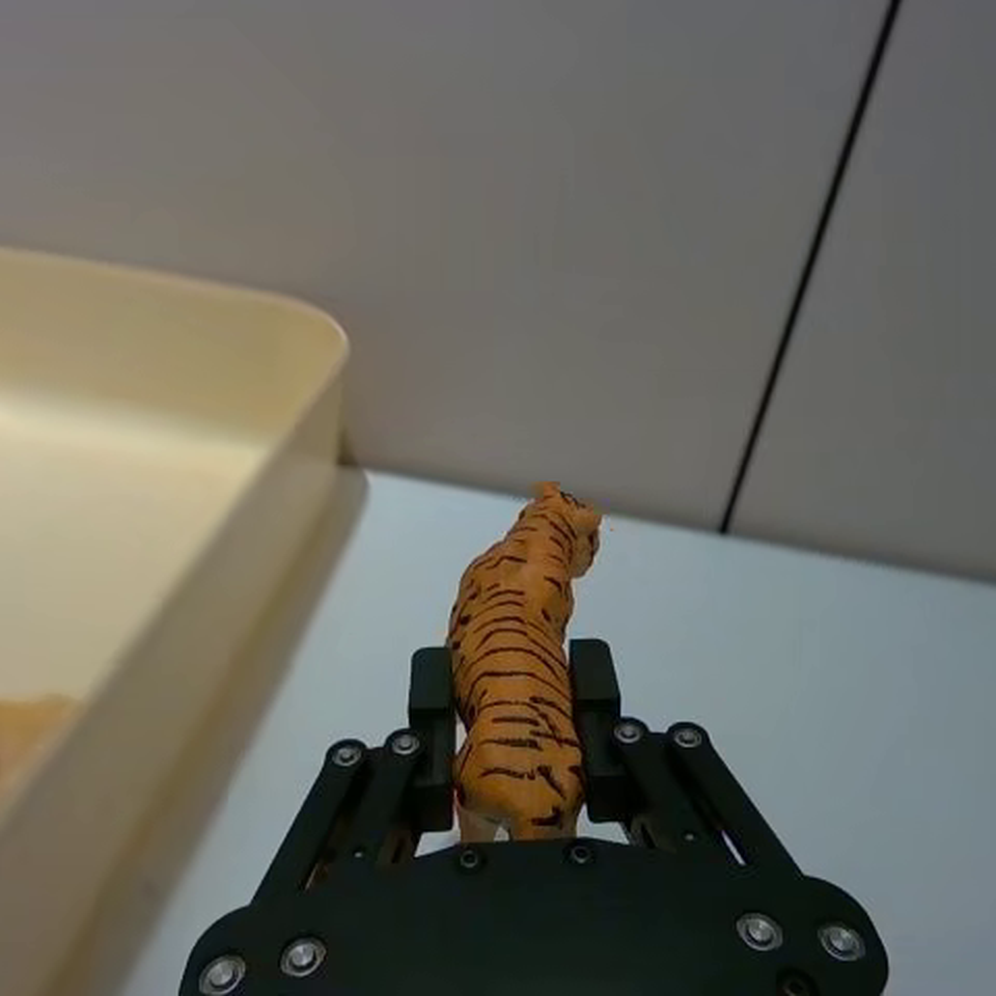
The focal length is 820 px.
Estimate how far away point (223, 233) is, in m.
0.345
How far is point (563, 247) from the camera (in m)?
0.324
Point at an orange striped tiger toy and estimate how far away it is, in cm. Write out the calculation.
Location: (519, 625)
Opposite edges: (451, 658), (567, 666)
Apparent size = sqrt((567 - 451)^2 + (666 - 658)^2) = 116 px
Actual size: about 2.3 cm
Depth = focal length * actual size / apparent size = 820 * 2.3 / 116 = 16.3 cm
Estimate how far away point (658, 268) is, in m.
0.323
